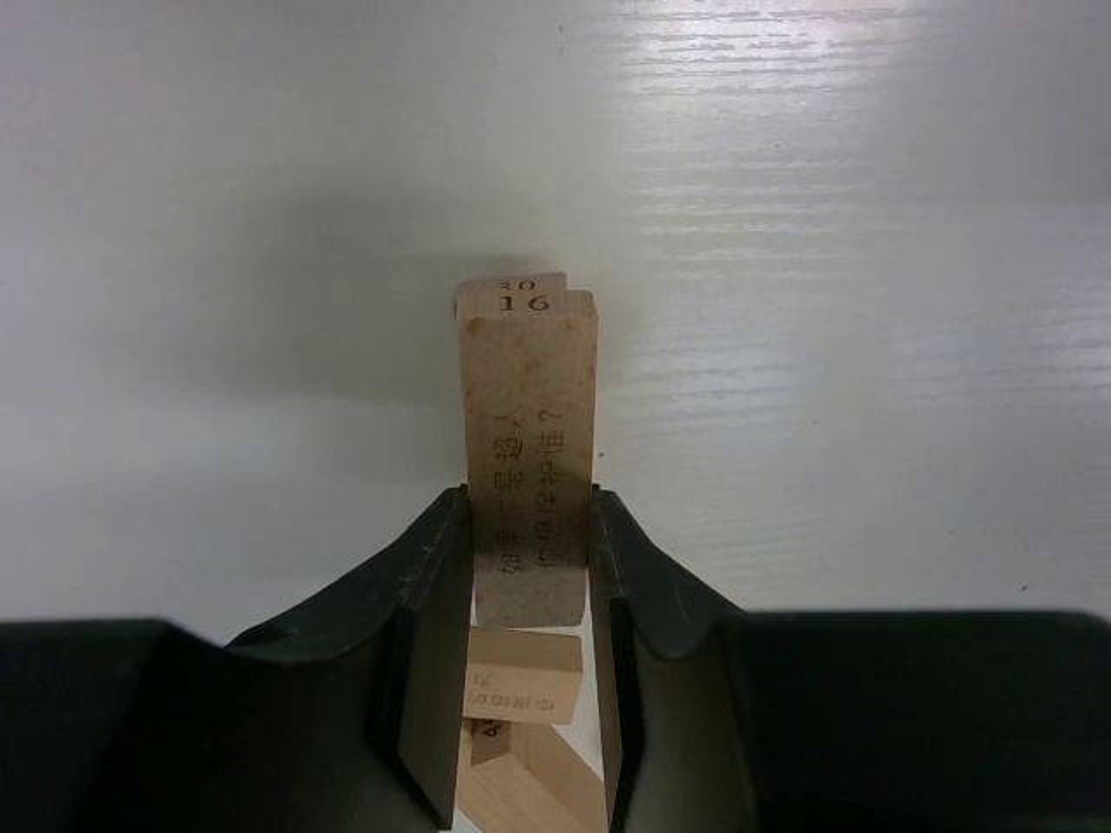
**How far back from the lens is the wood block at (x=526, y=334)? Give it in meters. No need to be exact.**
Approximately 0.12 m.

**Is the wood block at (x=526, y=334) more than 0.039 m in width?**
No

